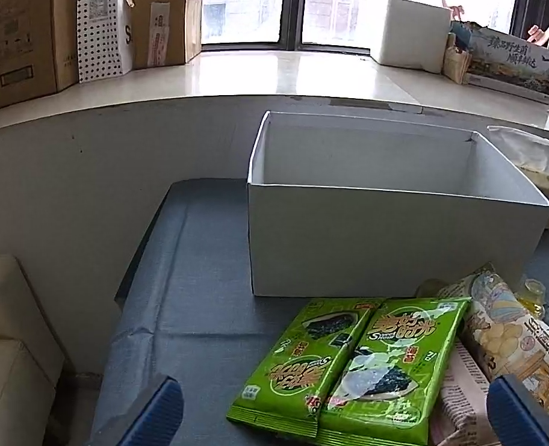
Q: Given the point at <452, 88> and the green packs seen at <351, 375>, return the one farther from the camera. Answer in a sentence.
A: Between the point at <452, 88> and the green packs seen at <351, 375>, the more distant from the lens is the point at <452, 88>.
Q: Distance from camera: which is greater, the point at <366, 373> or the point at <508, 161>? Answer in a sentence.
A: Ranking the point at <366, 373> and the point at <508, 161> by depth, the farther comes out as the point at <508, 161>.
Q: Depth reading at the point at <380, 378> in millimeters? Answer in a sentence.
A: The range from the camera to the point at <380, 378> is 219 millimeters.
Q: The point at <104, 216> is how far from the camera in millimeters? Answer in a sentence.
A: Seen from the camera, the point at <104, 216> lies at a depth of 602 millimeters.
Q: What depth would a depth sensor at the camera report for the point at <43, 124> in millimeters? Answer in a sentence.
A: Seen from the camera, the point at <43, 124> lies at a depth of 507 millimeters.
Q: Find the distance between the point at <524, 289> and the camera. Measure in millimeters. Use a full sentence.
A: The distance from the camera to the point at <524, 289> comes out to 322 millimeters.
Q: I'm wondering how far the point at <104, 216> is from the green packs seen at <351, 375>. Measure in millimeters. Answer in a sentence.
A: The direct distance between the green packs seen at <351, 375> and the point at <104, 216> works out to 523 millimeters.
